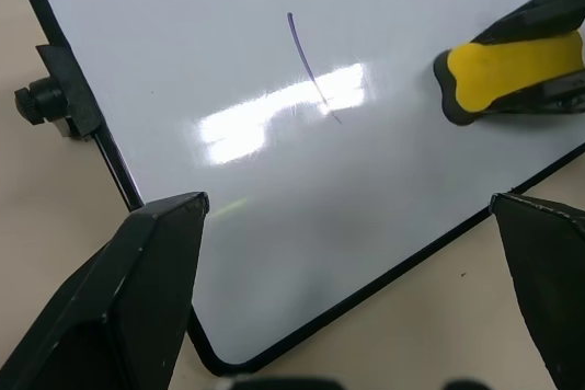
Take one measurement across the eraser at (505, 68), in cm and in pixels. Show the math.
Physical span ≈ 6.8 cm
Endpoints: (442, 93), (582, 39)
Span in the image = sqrt((582 - 442)^2 + (93 - 39)^2) = 150 px
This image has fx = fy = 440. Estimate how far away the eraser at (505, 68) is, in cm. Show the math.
Distance = focal length * physical span / span in the image = 440 * 6.8 / 150 = 19.9 cm
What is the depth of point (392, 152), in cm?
18.8
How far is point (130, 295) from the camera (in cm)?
6.4
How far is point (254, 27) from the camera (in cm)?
17.1
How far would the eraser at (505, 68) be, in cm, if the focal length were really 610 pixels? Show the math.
Distance = focal length * physical span / span in the image = 610 * 6.8 / 150 = 27.7 cm
